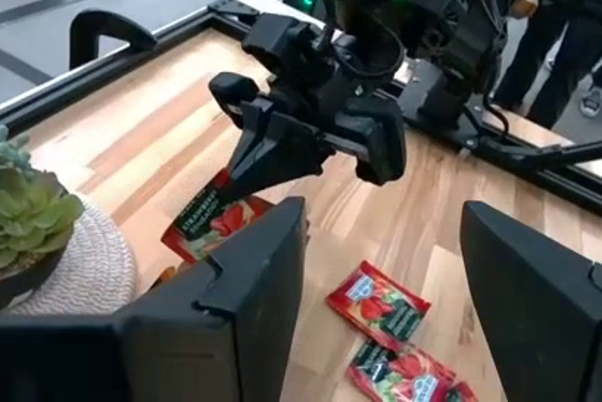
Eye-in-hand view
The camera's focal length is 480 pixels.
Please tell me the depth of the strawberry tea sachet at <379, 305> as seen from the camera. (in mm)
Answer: 420 millimetres
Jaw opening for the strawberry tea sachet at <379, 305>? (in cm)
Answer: 7.4 centimetres
